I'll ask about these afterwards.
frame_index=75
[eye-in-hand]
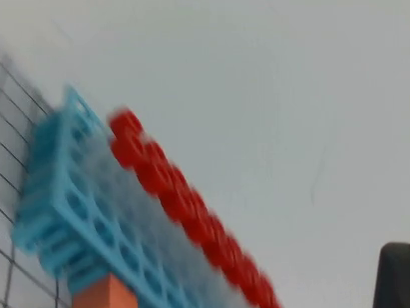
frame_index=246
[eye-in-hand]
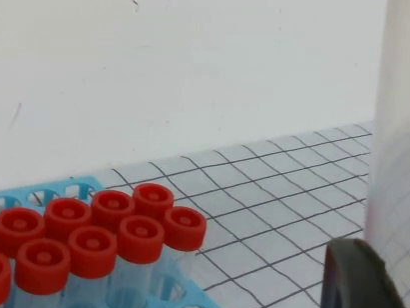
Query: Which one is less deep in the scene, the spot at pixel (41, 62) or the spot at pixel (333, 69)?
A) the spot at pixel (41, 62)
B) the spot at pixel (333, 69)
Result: A
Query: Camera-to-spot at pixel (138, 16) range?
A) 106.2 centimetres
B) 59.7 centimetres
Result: B
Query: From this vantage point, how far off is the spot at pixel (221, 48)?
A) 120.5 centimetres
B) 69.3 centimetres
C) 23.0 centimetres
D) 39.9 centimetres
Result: B
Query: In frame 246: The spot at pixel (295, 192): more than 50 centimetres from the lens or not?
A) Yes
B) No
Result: A
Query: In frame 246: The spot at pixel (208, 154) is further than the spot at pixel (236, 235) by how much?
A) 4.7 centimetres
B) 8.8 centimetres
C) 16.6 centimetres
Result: C
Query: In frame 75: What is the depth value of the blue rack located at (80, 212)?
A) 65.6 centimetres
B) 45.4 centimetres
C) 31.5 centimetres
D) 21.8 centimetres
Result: B
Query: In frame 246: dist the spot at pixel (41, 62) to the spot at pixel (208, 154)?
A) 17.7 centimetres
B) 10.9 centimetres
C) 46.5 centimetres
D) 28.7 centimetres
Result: D
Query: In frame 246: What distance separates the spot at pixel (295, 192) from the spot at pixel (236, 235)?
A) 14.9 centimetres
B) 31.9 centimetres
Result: A
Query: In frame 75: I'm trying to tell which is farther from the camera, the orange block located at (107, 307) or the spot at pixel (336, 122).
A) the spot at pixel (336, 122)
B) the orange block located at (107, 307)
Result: A
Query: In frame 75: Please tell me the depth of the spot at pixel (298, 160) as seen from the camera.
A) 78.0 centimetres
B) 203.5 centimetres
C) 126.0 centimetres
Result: A
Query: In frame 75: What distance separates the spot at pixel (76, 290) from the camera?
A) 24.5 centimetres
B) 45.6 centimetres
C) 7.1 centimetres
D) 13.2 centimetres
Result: B
